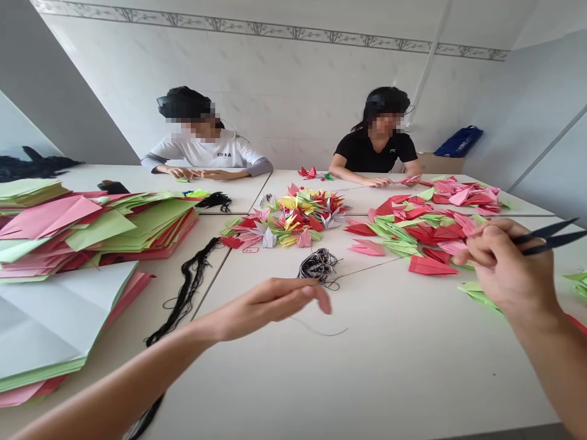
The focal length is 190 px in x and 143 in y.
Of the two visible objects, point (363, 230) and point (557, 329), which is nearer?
point (557, 329)

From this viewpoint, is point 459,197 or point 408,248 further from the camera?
point 459,197

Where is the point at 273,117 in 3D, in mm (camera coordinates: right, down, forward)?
(-154, -1160, 1717)

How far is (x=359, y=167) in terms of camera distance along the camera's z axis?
3.847ft

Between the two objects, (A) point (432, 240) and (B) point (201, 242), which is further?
(B) point (201, 242)

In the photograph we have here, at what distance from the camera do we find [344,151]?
1.137 m

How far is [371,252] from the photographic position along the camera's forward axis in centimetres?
47.7

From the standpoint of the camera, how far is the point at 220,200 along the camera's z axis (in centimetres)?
78.7

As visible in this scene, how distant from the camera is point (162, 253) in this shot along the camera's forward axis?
532mm

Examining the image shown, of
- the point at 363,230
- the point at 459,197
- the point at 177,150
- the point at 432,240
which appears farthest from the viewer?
the point at 177,150

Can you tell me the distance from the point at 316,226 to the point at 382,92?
0.922 m

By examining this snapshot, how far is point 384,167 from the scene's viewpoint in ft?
3.805

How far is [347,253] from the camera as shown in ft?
1.619

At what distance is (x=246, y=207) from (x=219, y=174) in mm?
343

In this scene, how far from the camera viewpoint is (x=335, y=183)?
3.145 ft

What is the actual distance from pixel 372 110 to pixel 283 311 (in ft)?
4.229

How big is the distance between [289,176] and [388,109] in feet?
2.187

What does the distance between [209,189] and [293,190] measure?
0.374m

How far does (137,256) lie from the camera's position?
20.02 inches

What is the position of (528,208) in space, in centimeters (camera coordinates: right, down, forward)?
(100.5, -6.8, 64.3)

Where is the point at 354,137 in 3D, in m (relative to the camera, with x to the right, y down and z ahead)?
(0.364, -0.648, 1.092)

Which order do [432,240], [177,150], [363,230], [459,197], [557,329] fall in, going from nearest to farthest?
[557,329] < [432,240] < [363,230] < [459,197] < [177,150]

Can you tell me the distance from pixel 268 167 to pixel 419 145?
1773mm
